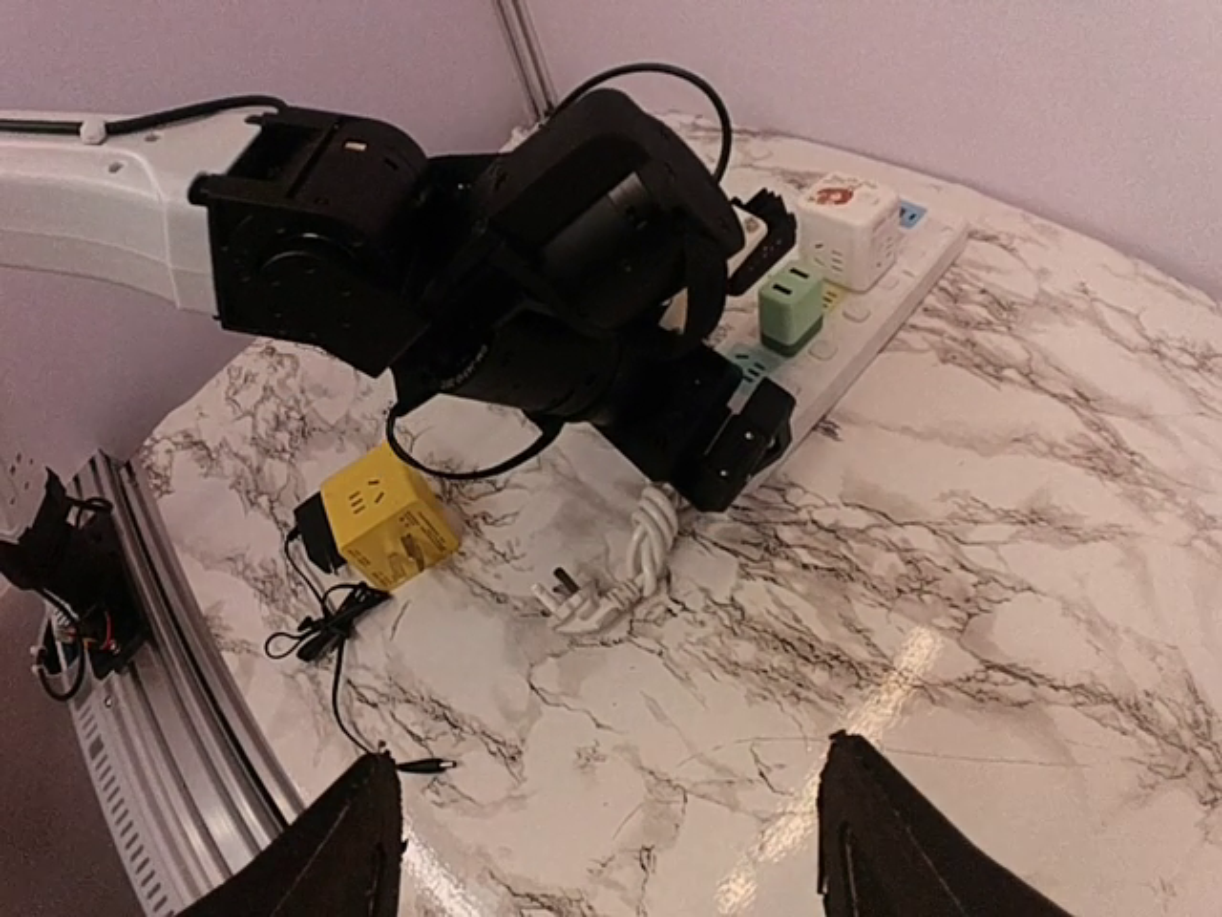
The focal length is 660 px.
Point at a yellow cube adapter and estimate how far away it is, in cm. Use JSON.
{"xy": [375, 520], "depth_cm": 36.3}
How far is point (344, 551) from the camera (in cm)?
36.1
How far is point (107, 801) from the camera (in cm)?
34.7
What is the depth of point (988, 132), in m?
0.459
